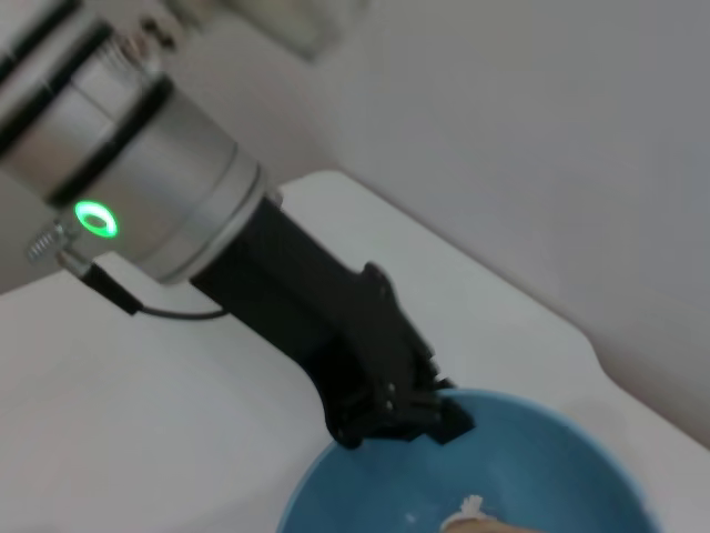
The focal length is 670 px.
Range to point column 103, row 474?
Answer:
47.6 cm
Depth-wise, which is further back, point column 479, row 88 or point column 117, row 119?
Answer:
Point column 479, row 88
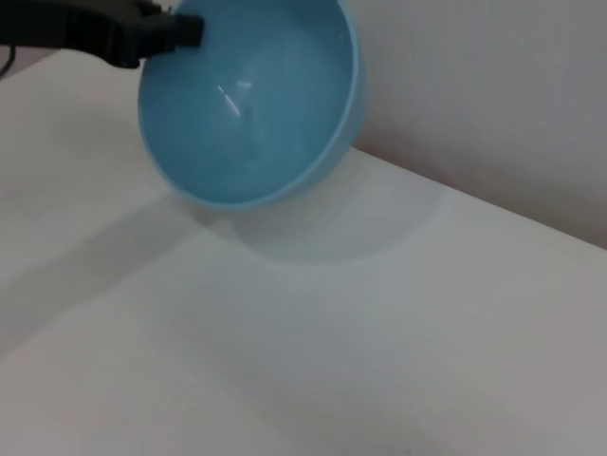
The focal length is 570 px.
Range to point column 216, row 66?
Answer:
38.8 cm
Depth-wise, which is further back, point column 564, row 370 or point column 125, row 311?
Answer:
Point column 125, row 311
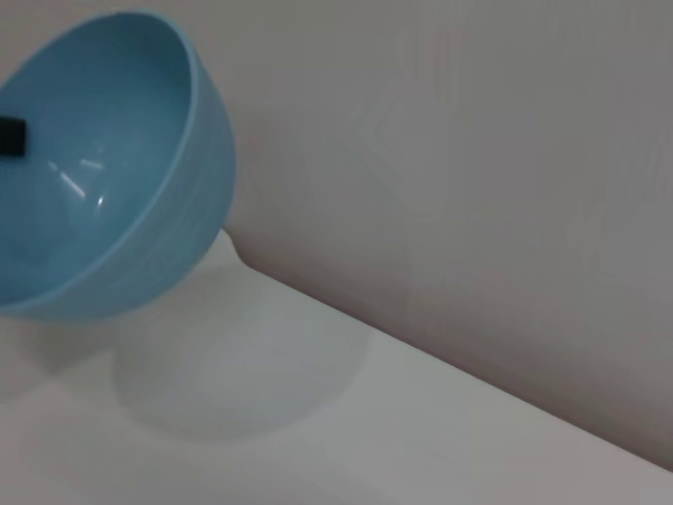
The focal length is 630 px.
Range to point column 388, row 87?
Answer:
34.4 cm
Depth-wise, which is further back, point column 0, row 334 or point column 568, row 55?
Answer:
Point column 0, row 334
